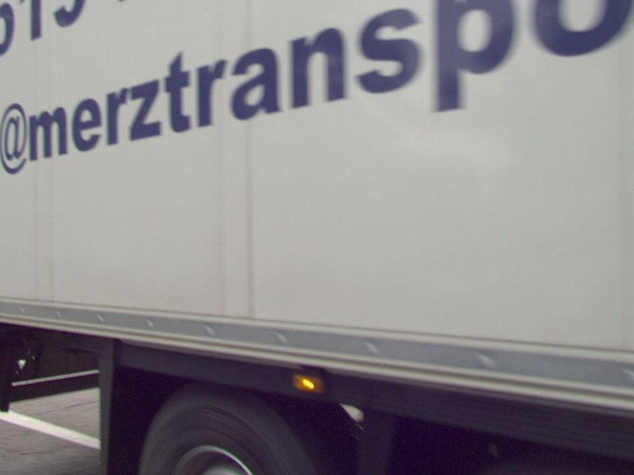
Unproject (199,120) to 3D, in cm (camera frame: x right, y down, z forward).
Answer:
(-40, -38, 231)

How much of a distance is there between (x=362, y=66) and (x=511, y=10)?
1.80 feet

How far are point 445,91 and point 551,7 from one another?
0.27 metres

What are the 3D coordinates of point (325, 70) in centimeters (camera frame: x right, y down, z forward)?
(2, -40, 168)

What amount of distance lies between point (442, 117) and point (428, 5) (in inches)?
10.7

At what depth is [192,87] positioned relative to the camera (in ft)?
7.15

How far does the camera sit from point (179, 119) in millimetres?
2045

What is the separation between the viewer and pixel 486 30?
143 cm

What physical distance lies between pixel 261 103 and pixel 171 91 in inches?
11.1

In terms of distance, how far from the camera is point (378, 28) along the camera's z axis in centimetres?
181

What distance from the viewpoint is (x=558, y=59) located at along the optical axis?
151cm

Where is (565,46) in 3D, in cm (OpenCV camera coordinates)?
(48, -36, 134)

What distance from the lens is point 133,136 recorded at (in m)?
2.56

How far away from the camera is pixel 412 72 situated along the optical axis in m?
1.69

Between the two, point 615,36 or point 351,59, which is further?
point 351,59

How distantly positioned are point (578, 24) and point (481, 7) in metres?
0.26

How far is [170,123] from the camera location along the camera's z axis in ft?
7.08

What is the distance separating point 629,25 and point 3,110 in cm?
276

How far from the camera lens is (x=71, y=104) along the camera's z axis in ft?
8.59
